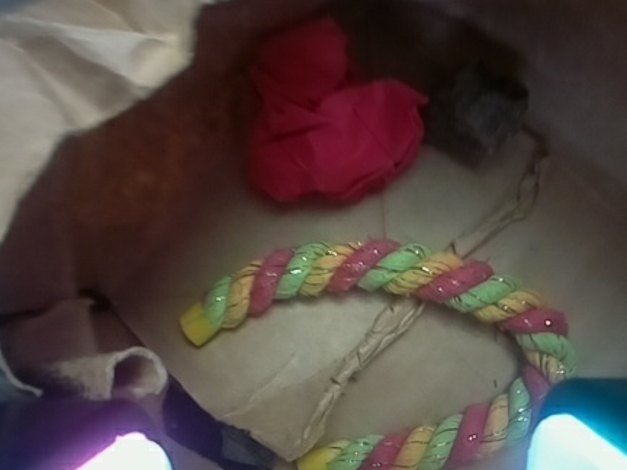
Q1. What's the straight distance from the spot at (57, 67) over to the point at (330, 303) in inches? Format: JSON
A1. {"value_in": 4.9}

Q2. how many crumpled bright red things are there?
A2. just one

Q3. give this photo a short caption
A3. twisted rope and crumpled red item in a container

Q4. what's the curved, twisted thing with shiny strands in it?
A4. it's a piece of thick, colorful rope with pink, green and yellow strands.

